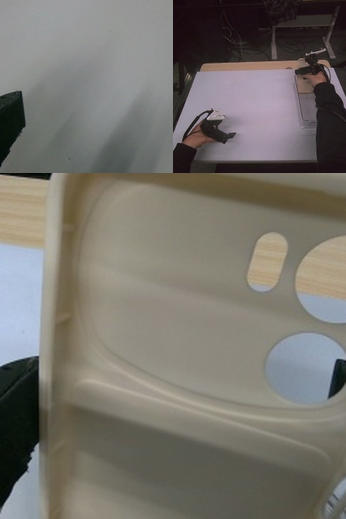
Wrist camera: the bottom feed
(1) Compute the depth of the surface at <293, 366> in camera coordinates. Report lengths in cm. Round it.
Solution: It's 19 centimeters away.
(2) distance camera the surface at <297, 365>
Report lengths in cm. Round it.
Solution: That's 19 centimeters.
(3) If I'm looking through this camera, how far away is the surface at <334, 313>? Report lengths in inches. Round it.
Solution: The surface at <334, 313> sits about 8 inches away.
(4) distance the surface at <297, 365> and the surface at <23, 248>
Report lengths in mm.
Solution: Somewhere around 206 millimeters.
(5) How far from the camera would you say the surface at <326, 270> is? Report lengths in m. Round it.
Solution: About 0.22 meters from the camera.
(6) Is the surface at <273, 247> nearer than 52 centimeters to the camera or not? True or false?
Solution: True
